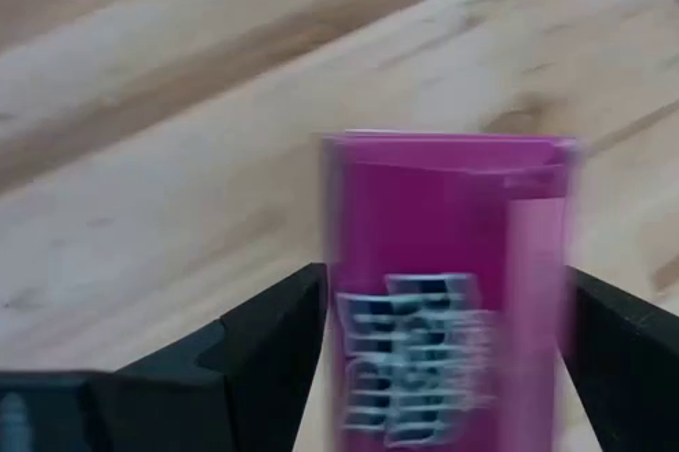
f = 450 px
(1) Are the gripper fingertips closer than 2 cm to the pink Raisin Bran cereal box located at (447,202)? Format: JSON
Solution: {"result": false}
